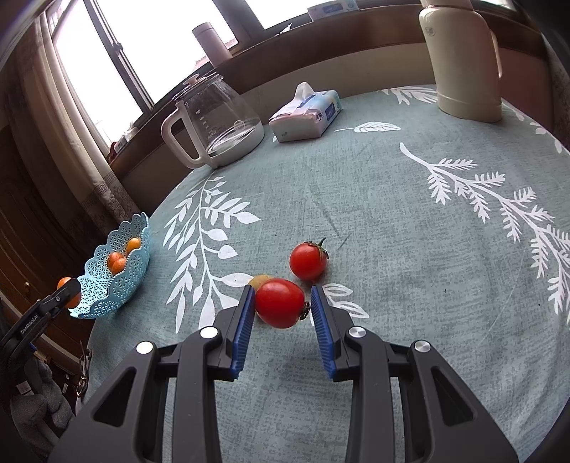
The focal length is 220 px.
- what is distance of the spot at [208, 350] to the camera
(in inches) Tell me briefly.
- 2.7 inches.
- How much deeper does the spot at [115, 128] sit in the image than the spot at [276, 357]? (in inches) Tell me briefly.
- The spot at [115, 128] is 25.8 inches farther back.
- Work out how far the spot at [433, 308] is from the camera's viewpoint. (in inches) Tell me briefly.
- It's about 4.2 inches away.
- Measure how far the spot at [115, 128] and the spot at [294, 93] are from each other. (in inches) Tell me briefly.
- It comes to 38.0 inches.
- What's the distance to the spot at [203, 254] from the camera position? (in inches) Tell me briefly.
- About 9.9 inches.
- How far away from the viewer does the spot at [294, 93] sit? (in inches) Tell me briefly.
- It's roughly 19.8 inches from the lens.
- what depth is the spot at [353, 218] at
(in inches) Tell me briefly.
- Roughly 7.4 inches from the viewpoint.
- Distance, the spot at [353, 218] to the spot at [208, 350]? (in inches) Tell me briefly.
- Estimated: 6.3 inches.
